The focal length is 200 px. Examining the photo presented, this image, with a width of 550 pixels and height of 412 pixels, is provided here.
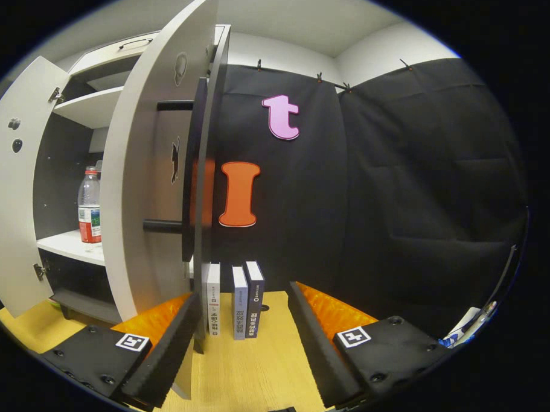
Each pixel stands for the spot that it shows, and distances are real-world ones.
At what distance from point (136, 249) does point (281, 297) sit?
922 millimetres

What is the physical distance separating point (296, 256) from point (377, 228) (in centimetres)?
42.6

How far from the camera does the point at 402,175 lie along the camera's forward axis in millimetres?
711

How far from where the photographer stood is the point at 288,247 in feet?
3.02

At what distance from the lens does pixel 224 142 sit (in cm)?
81.8

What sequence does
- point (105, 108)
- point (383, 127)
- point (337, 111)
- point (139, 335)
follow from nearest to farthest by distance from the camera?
point (139, 335) < point (105, 108) < point (383, 127) < point (337, 111)

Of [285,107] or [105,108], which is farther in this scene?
[285,107]

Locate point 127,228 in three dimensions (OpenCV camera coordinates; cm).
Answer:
(-8.4, 1.5, 8.6)

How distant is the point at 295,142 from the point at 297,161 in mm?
109

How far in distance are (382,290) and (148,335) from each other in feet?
3.13

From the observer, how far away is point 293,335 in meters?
0.56

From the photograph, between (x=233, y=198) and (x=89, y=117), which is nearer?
(x=89, y=117)

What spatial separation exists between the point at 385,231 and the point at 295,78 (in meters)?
1.04

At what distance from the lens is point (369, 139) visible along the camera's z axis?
2.806 feet

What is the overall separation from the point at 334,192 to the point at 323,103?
0.58m

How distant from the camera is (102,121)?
1.358 ft

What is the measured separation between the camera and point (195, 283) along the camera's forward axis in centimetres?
33.3

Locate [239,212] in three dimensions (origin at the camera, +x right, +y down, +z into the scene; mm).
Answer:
(-159, 34, 855)

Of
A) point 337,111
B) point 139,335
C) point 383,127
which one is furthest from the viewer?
point 337,111

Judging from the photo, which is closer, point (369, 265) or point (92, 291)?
point (92, 291)

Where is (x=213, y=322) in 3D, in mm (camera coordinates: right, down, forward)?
(-179, 431, 495)

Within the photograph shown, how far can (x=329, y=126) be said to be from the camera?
3.120ft

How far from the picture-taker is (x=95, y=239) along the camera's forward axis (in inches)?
11.33
